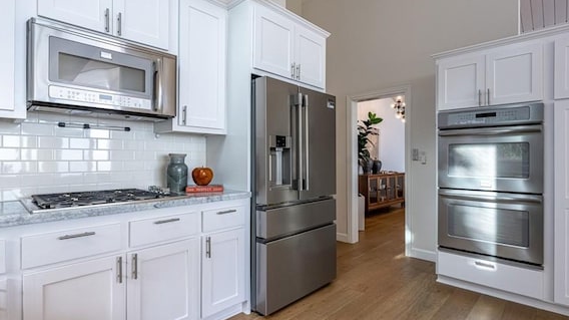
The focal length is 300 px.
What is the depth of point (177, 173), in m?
2.381
